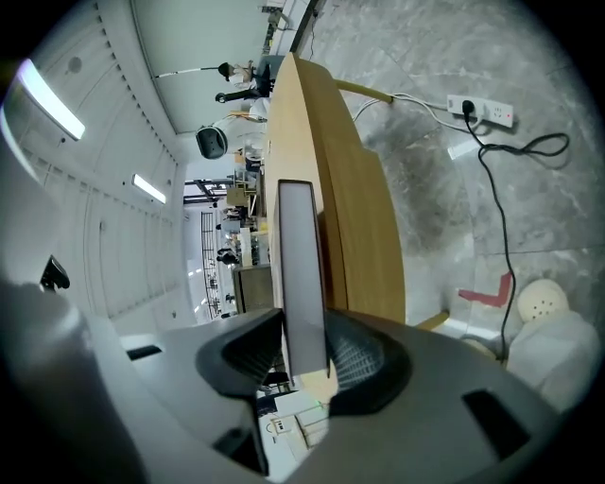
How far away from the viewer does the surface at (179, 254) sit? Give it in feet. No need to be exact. 12
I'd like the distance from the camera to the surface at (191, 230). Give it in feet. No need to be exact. 14
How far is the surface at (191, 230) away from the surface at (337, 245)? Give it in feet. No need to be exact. 19
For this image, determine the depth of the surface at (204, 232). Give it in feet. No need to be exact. 15
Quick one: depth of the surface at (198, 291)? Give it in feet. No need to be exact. 13
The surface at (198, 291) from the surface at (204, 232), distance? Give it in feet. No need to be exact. 7
